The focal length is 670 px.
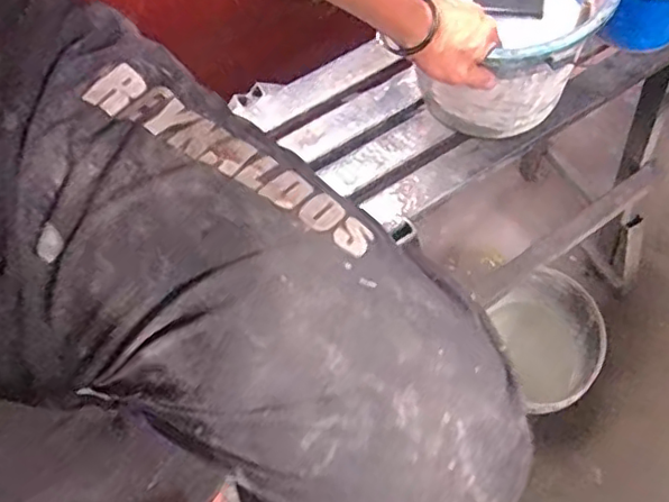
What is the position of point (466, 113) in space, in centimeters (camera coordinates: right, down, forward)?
(16.7, -17.4, 81.5)

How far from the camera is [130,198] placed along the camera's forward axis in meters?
0.350

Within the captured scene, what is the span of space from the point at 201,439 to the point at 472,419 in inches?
5.47

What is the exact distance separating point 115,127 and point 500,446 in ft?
0.824

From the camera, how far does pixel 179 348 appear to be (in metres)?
0.341

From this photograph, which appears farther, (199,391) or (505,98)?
(505,98)

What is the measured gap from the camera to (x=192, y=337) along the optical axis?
1.096 feet

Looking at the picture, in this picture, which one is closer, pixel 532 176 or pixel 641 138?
pixel 641 138

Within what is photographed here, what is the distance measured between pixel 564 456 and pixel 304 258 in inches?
60.60

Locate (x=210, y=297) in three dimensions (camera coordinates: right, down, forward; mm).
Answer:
(-55, 20, 330)

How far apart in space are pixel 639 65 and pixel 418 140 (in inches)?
13.45

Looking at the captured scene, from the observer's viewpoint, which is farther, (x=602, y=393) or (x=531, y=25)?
(x=602, y=393)

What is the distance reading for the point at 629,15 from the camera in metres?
0.823

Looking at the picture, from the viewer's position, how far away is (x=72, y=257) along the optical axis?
36.8 centimetres

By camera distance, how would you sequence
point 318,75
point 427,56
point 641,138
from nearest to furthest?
point 427,56, point 318,75, point 641,138

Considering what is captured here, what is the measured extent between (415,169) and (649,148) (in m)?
0.596

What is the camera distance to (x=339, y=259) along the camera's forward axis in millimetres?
331

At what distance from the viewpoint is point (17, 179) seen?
366 millimetres

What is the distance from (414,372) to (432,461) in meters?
0.038

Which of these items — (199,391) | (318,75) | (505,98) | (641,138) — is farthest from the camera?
(641,138)

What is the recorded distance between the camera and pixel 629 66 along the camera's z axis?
0.872m

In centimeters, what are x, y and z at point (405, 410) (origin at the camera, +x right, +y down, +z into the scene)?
(3.3, 7.0, 30.3)

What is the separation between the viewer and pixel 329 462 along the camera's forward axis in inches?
12.14
